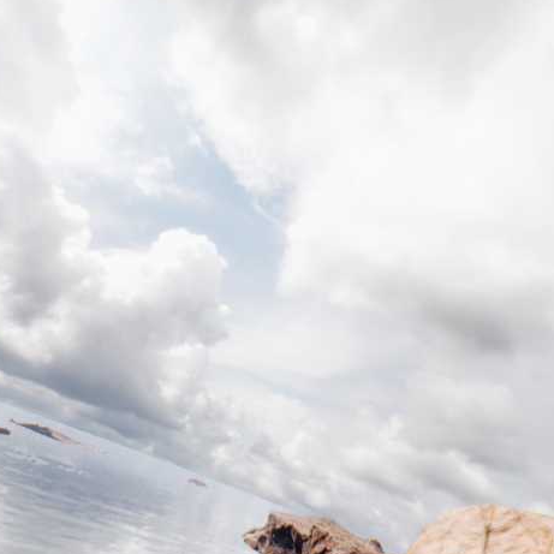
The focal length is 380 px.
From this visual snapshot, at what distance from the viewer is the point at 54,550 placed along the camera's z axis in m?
61.2

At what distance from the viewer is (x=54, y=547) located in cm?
6271

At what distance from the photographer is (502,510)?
41.3 metres

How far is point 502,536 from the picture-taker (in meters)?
38.1

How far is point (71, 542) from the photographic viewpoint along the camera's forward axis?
67.9m

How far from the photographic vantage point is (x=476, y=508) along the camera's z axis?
1708 inches

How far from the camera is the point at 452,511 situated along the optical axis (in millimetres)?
44852

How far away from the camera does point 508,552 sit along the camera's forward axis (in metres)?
36.2

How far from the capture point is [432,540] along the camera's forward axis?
139ft
